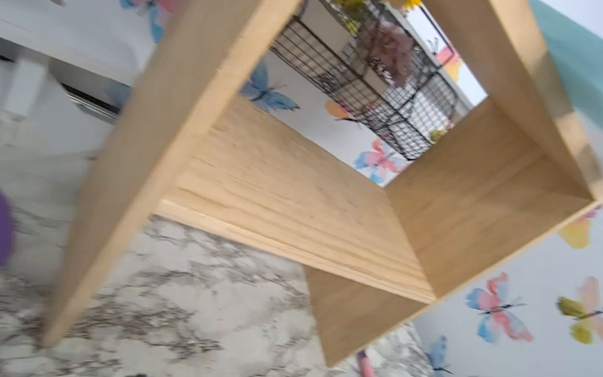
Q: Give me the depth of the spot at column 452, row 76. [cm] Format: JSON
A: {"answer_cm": 68.4}
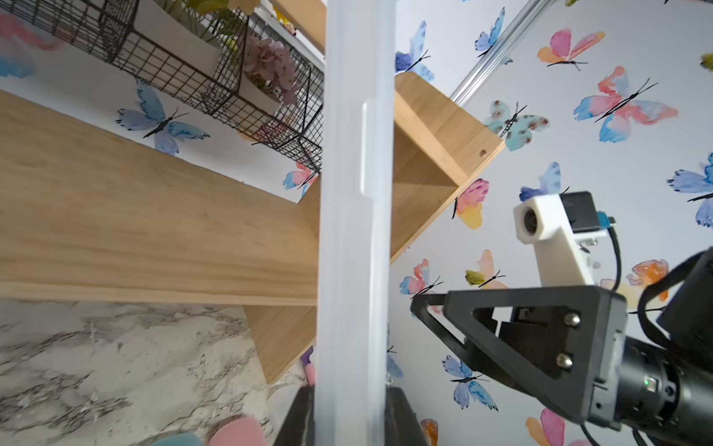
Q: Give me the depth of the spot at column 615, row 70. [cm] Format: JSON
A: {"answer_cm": 64.4}
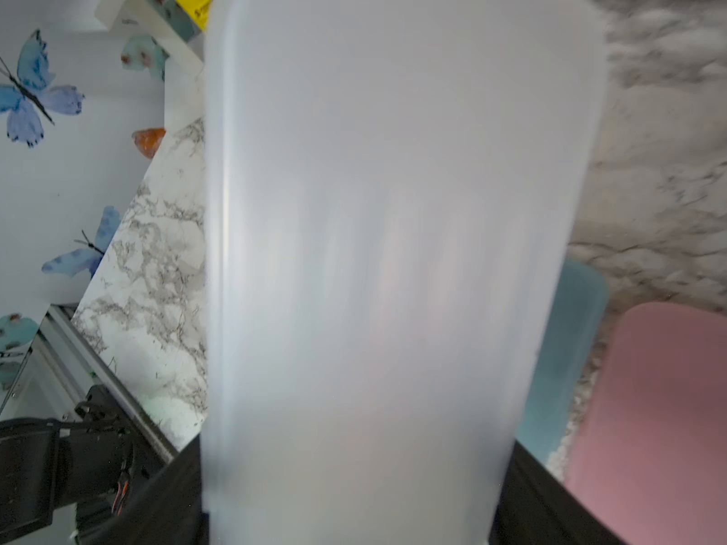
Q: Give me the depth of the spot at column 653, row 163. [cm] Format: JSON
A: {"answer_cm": 24.6}
